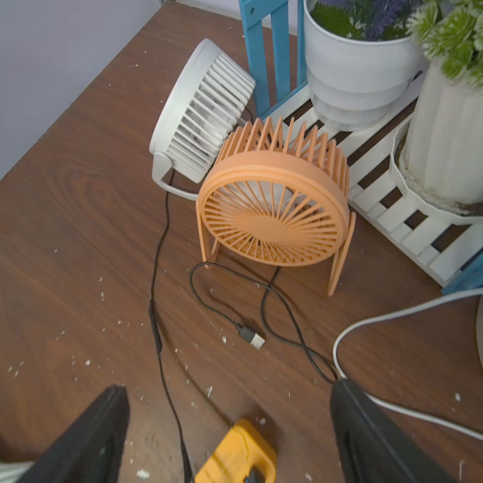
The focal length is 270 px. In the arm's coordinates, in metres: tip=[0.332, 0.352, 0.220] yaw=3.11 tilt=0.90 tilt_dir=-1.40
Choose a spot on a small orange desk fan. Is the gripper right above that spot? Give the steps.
Small orange desk fan: pixel (271, 207)
Spot straight below the gripper: (266, 380)
Gap right in the image ≈ 0.020 m
Gap up in the image ≈ 0.121 m
Image right, in the arm's axes = (cos(yaw), sin(yaw)) = (cos(3.11), sin(3.11)) = (-1.000, 0.032)
Image up, in the arm's axes = (-sin(yaw), cos(yaw)) = (-0.032, -1.000)
Move = gap right × image right + gap up × image up = 0.020 × (-1.000, 0.032) + 0.121 × (-0.032, -1.000) = (-0.024, -0.120) m
Target = tip + move = (0.332, 0.352) + (-0.024, -0.120) = (0.308, 0.232) m
Distance to move = √((-0.024)² + (-0.120)²) = 0.122 m
Lined up (within 0.02 m)? 0.122 ≥ 0.02, so no
